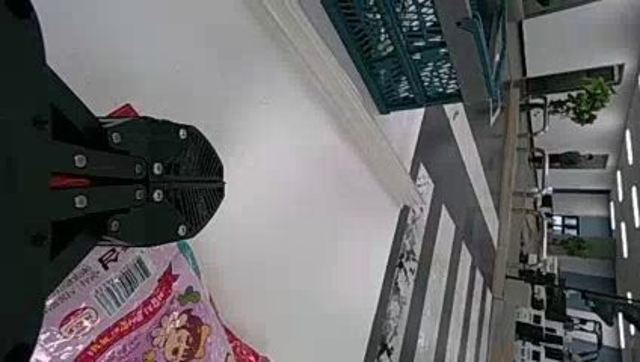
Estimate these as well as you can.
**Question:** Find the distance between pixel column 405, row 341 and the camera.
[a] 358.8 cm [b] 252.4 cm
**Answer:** [b] 252.4 cm

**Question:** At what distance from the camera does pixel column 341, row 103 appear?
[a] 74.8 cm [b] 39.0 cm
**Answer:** [b] 39.0 cm

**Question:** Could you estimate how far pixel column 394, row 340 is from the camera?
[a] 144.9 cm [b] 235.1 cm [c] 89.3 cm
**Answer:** [b] 235.1 cm

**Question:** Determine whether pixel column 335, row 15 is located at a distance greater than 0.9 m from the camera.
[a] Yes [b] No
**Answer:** [b] No

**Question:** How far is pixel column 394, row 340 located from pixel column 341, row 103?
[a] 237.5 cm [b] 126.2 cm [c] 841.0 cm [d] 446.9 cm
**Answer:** [a] 237.5 cm

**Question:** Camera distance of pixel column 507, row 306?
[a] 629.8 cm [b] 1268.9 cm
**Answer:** [a] 629.8 cm

